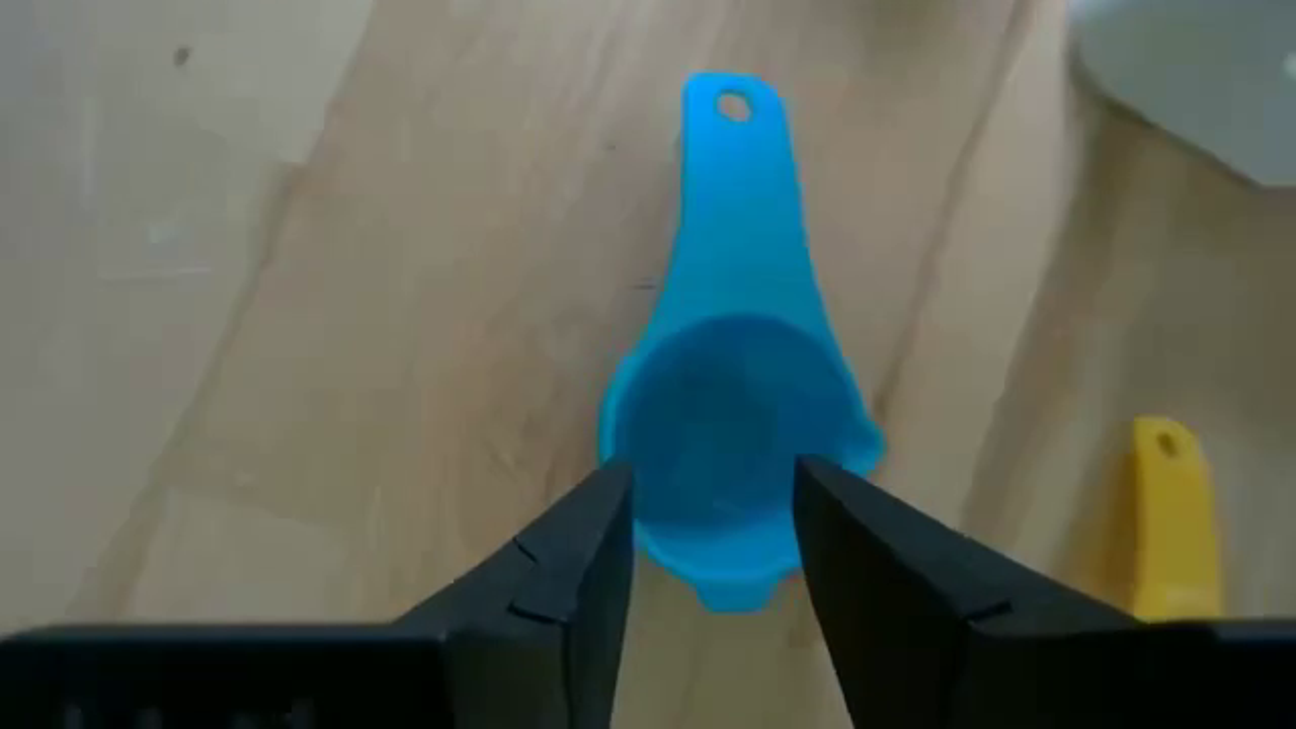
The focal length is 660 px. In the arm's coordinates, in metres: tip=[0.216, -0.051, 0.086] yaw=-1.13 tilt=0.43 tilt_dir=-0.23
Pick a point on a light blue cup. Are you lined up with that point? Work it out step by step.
Light blue cup: pixel (732, 397)
Going straight down, the gripper lands at: (601, 429)
Gap right in the image ~ 0.027 m
Gap up in the image ~ 0.011 m
Image right, in the arm's axes = (cos(yaw), sin(yaw)) = (cos(-1.13), sin(-1.13)) = (0.427, -0.904)
Image up, in the arm's axes = (-sin(yaw), cos(yaw)) = (0.904, 0.427)
Move = gap right * image right + gap up * image up = 0.027 * (0.427, -0.904) + 0.011 * (0.904, 0.427) = (0.021, -0.020) m
Goal = tip + move = (0.216, -0.051) + (0.021, -0.020) = (0.237, -0.071) m
Length of the move = sqrt(0.021**2 + (-0.020)**2) = 0.029 m
Lined up (within 0.02 m)? 0.029 >= 0.02, so no
